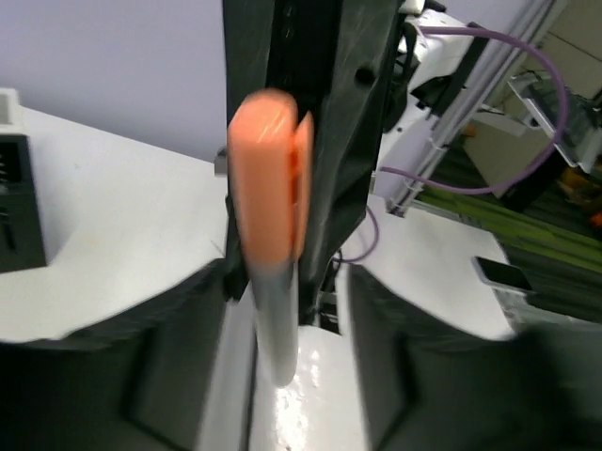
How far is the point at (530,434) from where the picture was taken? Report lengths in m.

0.037

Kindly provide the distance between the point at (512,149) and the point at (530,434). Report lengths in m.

3.822

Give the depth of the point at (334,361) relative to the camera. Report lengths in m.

0.527

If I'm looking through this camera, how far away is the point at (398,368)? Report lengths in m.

0.072

